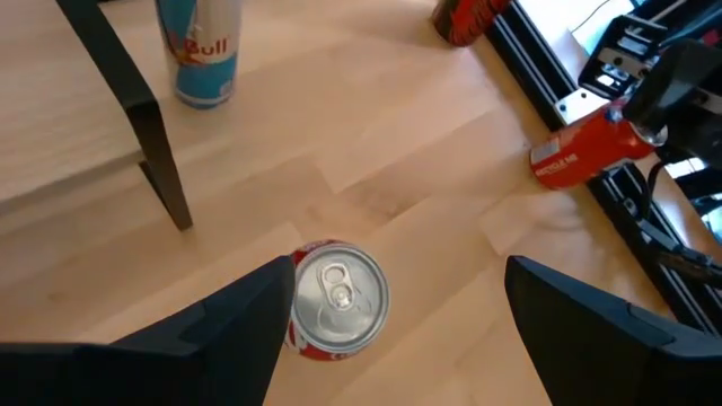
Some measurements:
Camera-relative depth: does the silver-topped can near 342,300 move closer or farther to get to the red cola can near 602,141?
farther
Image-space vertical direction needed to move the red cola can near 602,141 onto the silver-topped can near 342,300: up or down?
down
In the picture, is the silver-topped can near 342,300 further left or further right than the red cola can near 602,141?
left
